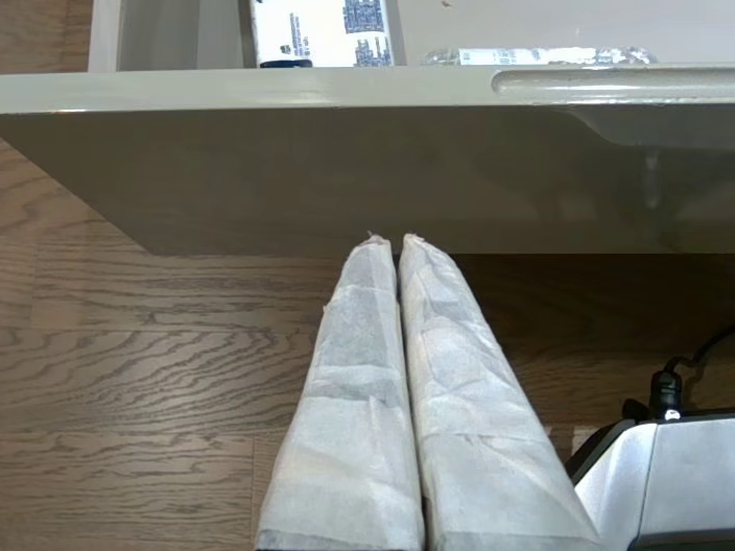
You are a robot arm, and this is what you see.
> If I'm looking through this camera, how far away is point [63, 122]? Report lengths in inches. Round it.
11 inches
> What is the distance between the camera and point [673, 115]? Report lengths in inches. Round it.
11 inches
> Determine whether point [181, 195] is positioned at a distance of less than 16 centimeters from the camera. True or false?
false
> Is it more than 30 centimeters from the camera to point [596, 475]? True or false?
true
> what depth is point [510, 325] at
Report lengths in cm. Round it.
86 centimeters
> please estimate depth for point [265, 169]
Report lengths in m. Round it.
0.33 meters
